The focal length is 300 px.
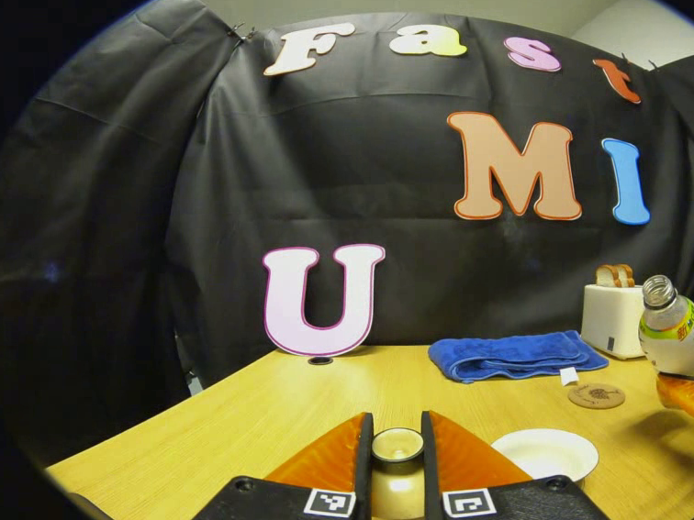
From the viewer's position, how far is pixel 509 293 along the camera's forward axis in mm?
624

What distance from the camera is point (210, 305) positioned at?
65.7cm

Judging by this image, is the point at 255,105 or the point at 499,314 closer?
the point at 499,314

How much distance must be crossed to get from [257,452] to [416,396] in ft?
0.822

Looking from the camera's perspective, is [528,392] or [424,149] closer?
[528,392]

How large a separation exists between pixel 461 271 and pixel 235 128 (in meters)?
0.766

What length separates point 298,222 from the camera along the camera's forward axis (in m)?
0.745

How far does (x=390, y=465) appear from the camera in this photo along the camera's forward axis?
0.088 meters

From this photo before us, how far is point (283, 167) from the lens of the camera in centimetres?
75.6

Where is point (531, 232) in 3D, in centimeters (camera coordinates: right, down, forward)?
(43.8, -8.6, 60.8)

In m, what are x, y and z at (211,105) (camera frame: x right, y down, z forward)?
(-0.416, -0.513, 0.679)

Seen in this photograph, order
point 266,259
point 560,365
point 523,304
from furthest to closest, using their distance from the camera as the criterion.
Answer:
point 266,259 → point 523,304 → point 560,365

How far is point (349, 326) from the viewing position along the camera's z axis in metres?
0.652

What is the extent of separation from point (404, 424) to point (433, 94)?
852 millimetres

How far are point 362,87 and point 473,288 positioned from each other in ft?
2.313

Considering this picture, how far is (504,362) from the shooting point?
428 mm

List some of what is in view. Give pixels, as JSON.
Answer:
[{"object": "lifted lid", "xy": [397, 444]}]

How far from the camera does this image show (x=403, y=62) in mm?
694
